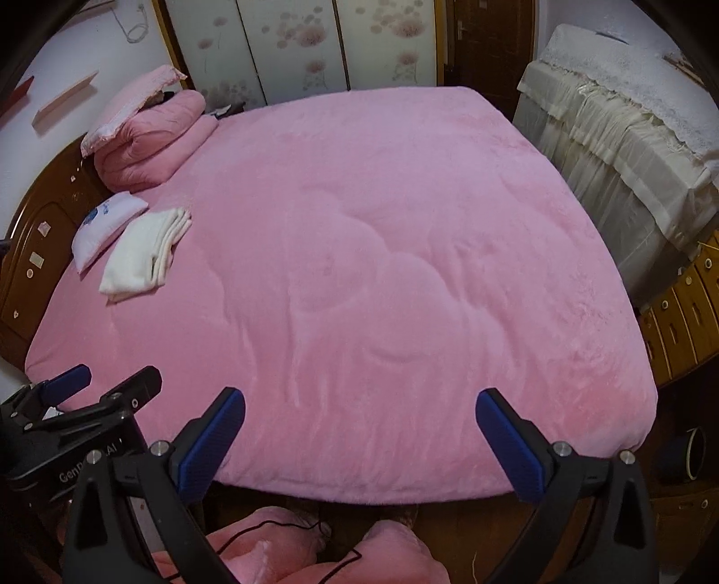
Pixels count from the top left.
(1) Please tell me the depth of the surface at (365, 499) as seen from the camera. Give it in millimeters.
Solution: ~330 millimeters
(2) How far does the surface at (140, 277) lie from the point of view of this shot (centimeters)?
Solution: ~57.8 centimeters
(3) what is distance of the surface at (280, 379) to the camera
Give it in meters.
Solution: ~0.414 meters
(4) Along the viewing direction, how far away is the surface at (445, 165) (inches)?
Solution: ~26.0 inches
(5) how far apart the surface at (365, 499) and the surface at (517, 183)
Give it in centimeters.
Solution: ~78.4 centimeters
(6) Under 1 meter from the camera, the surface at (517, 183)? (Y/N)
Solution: Y
